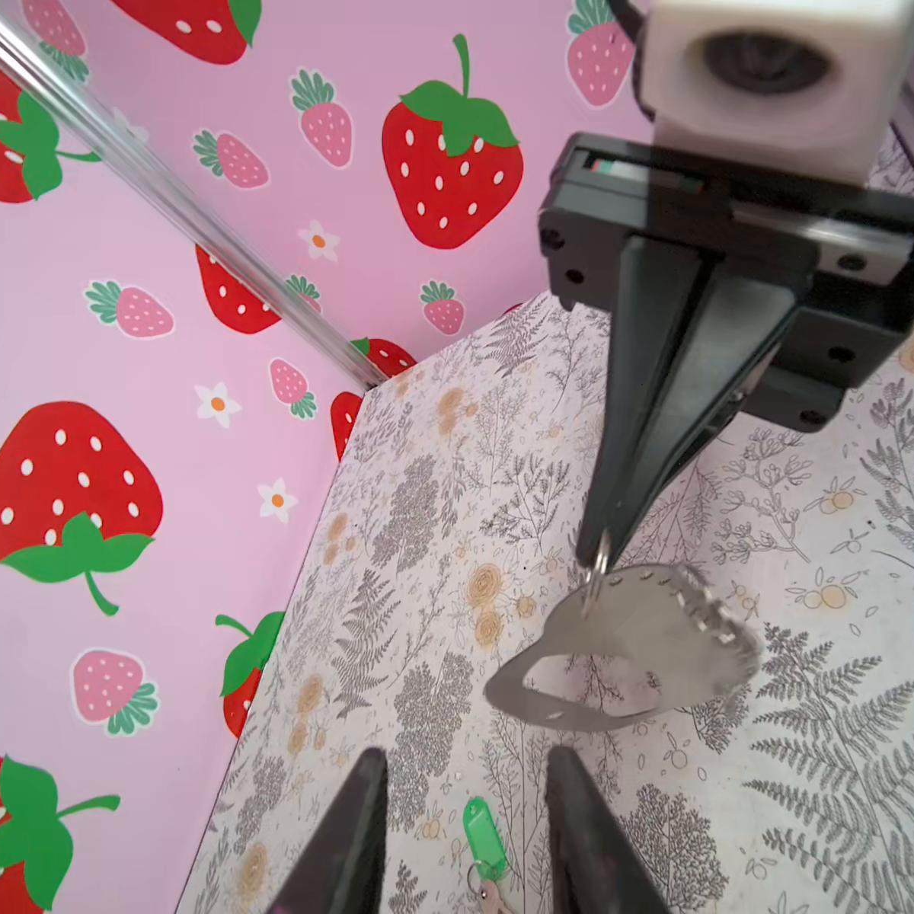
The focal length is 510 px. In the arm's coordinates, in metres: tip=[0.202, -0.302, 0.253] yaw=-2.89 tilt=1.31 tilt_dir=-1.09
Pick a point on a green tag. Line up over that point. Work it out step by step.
Green tag: pixel (488, 854)
Going straight down, the gripper lands at: (819, 901)
Error right in the picture ~ -0.184 m
Error up in the picture ~ 0.037 m
Picture right, in the arm's axes = (cos(yaw), sin(yaw)) = (cos(-2.89), sin(-2.89)) = (-0.969, -0.249)
Picture up, in the arm's axes = (-sin(yaw), cos(yaw)) = (0.249, -0.969)
Move = error right * picture right + error up * picture up = -0.184 * (-0.969, -0.249) + 0.037 * (0.249, -0.969) = (0.188, 0.010) m
New position = tip + move = (0.202, -0.302) + (0.188, 0.010) = (0.390, -0.292) m
Distance to move = sqrt(0.188**2 + 0.010**2) = 0.188 m
Lined up already (within 0.02 m)? 0.188 >= 0.02, so no
